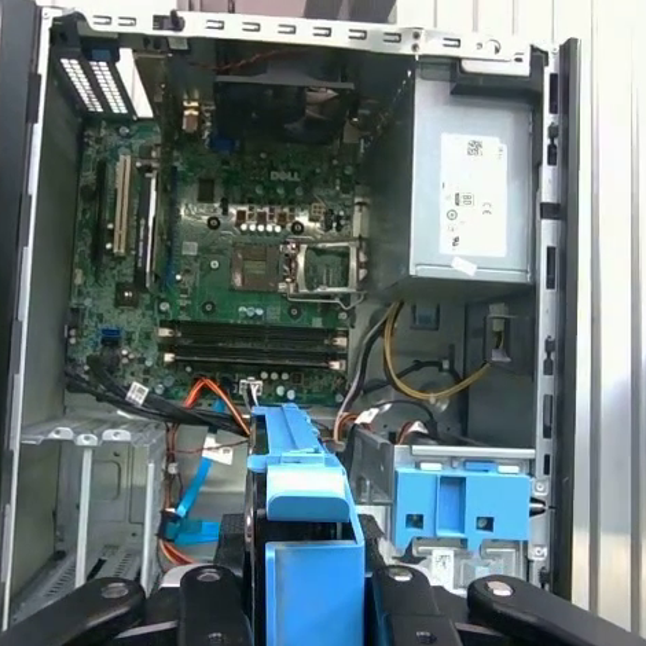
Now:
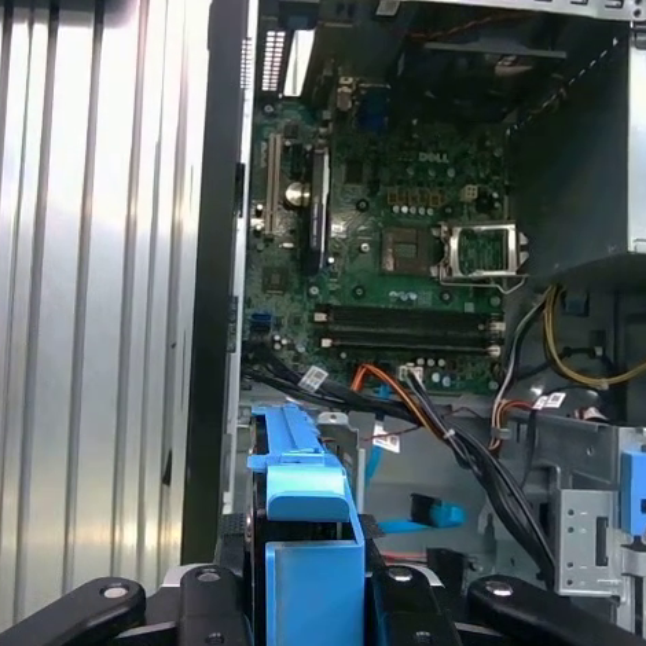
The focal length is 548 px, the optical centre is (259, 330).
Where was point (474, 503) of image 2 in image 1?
hidden
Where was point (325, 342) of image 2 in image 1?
[167, 357]
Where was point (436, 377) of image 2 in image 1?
[280, 390]
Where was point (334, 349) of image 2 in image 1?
[180, 364]
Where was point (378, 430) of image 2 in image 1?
[209, 443]
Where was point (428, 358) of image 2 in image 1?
[271, 372]
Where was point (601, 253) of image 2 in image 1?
[398, 275]
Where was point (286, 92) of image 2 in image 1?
[140, 114]
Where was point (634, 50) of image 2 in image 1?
[420, 81]
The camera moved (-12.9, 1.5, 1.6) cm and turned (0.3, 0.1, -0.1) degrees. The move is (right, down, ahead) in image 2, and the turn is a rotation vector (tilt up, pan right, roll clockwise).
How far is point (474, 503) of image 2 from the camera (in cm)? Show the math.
In image 1: hidden, so can't triangulate
Estimated depth ≈ 45.8 cm
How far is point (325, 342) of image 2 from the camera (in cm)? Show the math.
In image 1: (167, 357)
Lens distortion: small
Without the rotation = (167, 357) rotated by (-0.3, -0.1, 0.1) degrees = (166, 360)
Disparity in x = 166 − 325 = -159 px
Pixels from centre = 166 − 259 = -93 px
Depth = (focal length × move right − pixels from centre × move ahead) / disparity = (548 × (-12.9) − (-93) × 1.6) / (-159) = (-7069.2 − (-148.8)) / (-159) = -6920.4 / (-159) = 43.5 cm
